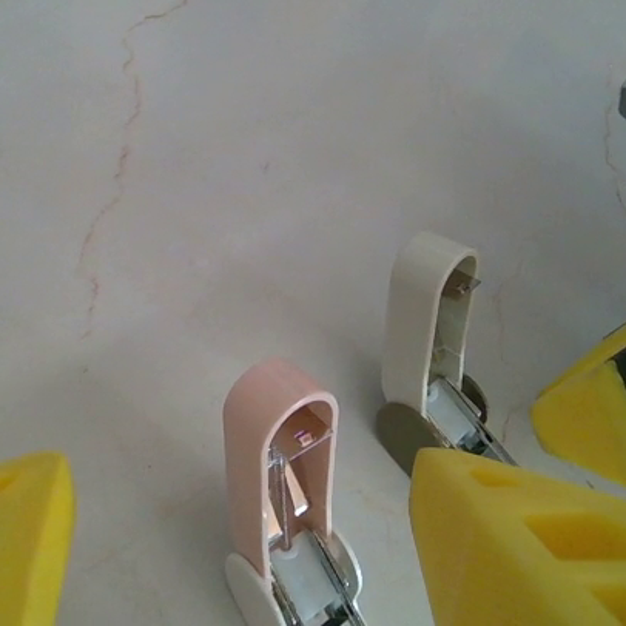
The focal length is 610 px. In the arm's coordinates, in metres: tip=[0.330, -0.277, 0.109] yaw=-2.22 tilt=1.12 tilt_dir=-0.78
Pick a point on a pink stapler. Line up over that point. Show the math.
Pink stapler: at (290, 568)
Spot straight below the gripper: (158, 581)
Error right in the image ≈ 0.031 m
Error up in the image ≈ 0.001 m
Image right, in the arm's axes = (cos(yaw), sin(yaw)) = (cos(-2.22), sin(-2.22)) = (-0.605, -0.797)
Image up, in the arm's axes = (-sin(yaw), cos(yaw)) = (0.797, -0.605)
Move = error right × image right + error up × image up = 0.031 × (-0.605, -0.797) + 0.001 × (0.797, -0.605) = (-0.018, -0.025) m
Goal = tip + move = (0.330, -0.277) + (-0.018, -0.025) = (0.312, -0.302) m
Distance to move = √((-0.018)² + (-0.025)²) = 0.031 m
Already lined up (within 0.02 m)? 0.031 ≥ 0.02, so no
